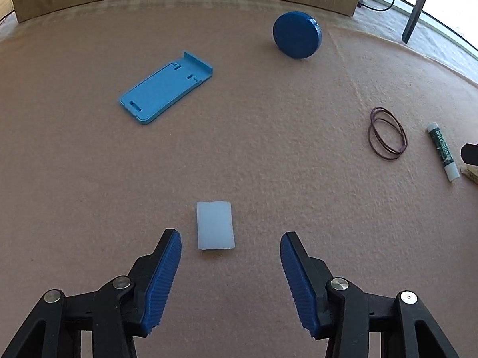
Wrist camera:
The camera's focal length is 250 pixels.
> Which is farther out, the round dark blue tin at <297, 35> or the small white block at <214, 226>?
The round dark blue tin.
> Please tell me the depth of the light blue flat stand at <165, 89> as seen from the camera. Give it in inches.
About 7.4 in.
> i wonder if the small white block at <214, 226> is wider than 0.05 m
No.
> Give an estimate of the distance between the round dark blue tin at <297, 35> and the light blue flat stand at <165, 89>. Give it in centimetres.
About 13.6 cm.
